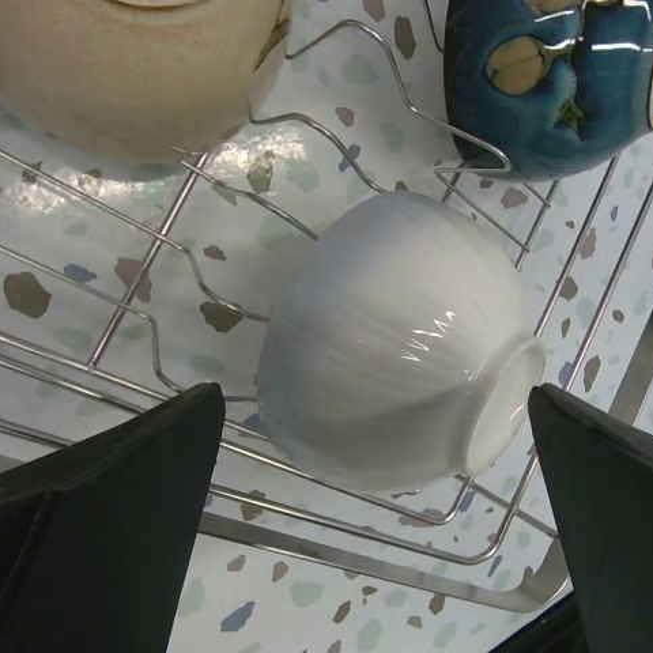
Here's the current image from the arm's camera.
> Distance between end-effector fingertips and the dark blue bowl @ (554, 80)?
0.129 metres
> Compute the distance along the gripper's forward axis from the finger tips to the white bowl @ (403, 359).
0.016 metres
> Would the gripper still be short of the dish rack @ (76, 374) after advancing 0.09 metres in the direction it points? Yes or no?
no
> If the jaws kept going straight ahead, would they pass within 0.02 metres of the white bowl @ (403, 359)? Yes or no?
yes
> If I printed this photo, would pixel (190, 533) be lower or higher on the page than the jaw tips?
lower
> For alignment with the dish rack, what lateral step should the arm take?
left by 0.126 metres
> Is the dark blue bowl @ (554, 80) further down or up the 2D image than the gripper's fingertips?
up
